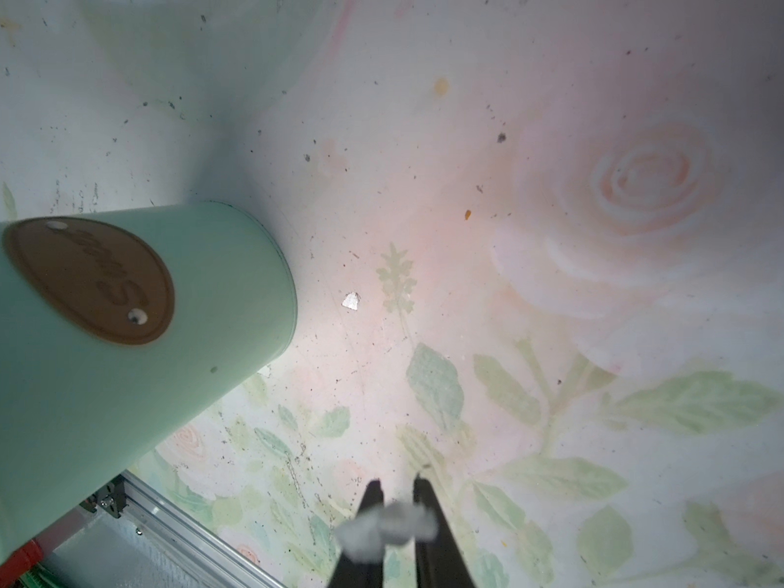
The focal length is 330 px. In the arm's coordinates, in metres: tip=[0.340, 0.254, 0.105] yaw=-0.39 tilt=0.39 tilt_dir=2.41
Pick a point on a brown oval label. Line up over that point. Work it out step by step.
Brown oval label: pixel (89, 279)
Spot straight below the gripper: (455, 350)
Error right in the image ≈ -0.113 m
Error up in the image ≈ 0.048 m
Image right, in the arm's axes = (cos(yaw), sin(yaw)) = (cos(-0.39), sin(-0.39)) = (0.925, -0.380)
Image up, in the arm's axes = (-sin(yaw), cos(yaw)) = (0.380, 0.925)
Move = error right × image right + error up × image up = -0.113 × (0.925, -0.380) + 0.048 × (0.380, 0.925) = (-0.086, 0.087) m
Goal = tip + move = (0.340, 0.254) + (-0.086, 0.087) = (0.254, 0.341) m
Distance to move = √((-0.086)² + 0.087²) = 0.122 m
Lined up already (within 0.02 m)? 0.122 ≥ 0.02, so no
